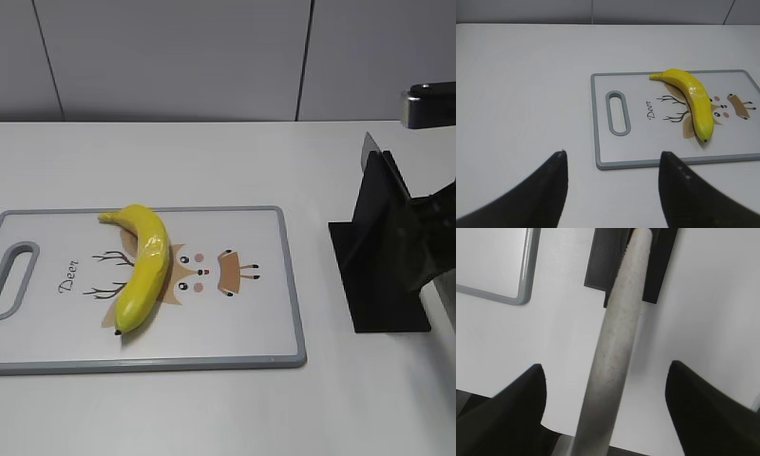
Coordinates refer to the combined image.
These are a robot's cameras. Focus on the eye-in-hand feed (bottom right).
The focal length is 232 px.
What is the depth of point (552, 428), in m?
0.295
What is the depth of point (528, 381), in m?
0.098
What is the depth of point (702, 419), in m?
0.082
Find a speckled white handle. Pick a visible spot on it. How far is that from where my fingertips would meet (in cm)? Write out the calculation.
Where the fingertips would meet: pixel (606, 381), depth ≈ 12.1 cm
Speckled white handle: pixel (617, 342), depth ≈ 10.9 cm
Ahead = object depth − fingertip depth = 10.9 − 12.1 = -1.2 cm
Right of the fingertips ≈ 0.5 cm
Down from the fingertips ≈ -2.1 cm
Straight-line distance = √(ahead² + right² + down²) = √((-1.2)² + 0.5² + (-2.1)²) = 2.5 cm
